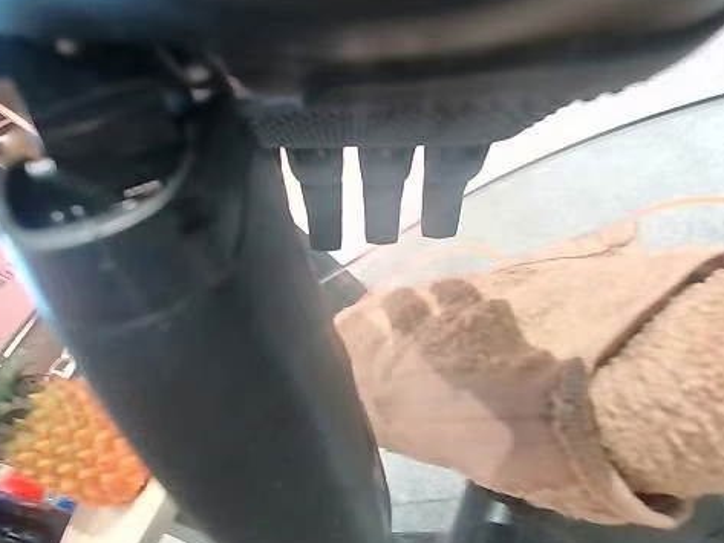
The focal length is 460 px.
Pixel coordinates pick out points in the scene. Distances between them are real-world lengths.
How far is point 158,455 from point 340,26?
0.07 meters

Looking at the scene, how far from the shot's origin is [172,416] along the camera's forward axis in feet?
0.24

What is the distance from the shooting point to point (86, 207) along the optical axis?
60 millimetres

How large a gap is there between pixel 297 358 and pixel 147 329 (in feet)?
0.08

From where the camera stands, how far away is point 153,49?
54 millimetres

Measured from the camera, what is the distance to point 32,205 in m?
0.06

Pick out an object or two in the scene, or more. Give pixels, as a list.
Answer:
- cloth (590,383)

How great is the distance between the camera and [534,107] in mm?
66

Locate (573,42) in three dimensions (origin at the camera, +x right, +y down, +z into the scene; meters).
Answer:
(0.024, -0.026, 0.053)

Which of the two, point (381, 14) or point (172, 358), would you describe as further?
point (172, 358)

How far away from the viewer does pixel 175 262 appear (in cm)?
6.1

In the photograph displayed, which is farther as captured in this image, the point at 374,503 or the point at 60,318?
the point at 374,503

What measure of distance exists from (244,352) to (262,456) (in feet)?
0.07

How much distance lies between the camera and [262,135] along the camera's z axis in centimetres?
6.9

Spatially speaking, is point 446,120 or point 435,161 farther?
point 435,161

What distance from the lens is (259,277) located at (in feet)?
0.23

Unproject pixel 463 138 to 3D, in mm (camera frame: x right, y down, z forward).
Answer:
(16, -22, 76)

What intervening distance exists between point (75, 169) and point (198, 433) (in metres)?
0.04
